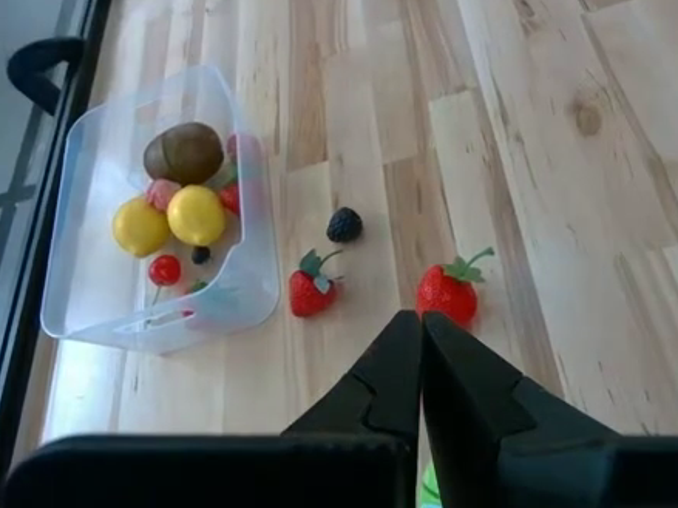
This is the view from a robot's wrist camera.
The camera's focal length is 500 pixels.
What is the depth value of the spot at column 183, row 56?
a) 112cm
b) 230cm
c) 54cm
Answer:
c) 54cm
Kindly provide the distance between the spot at column 232, row 68 and the spot at column 183, row 56.
a) 8cm
b) 14cm
c) 25cm
Answer:
a) 8cm
Tell me the distance from the viewpoint to the spot at column 232, row 68.
a) 50cm
b) 87cm
c) 17cm
d) 29cm
Answer:
a) 50cm
Does the spot at column 280, row 162 lie beyond 32cm of the camera?
a) No
b) Yes
Answer:
b) Yes
If I'm looking through this camera, how far away is the spot at column 207, row 54?
a) 53cm
b) 97cm
Answer:
a) 53cm
Which sits further from the lens, the spot at column 42, row 352 or the spot at column 405, row 203?
a) the spot at column 42, row 352
b) the spot at column 405, row 203
Answer:
a) the spot at column 42, row 352
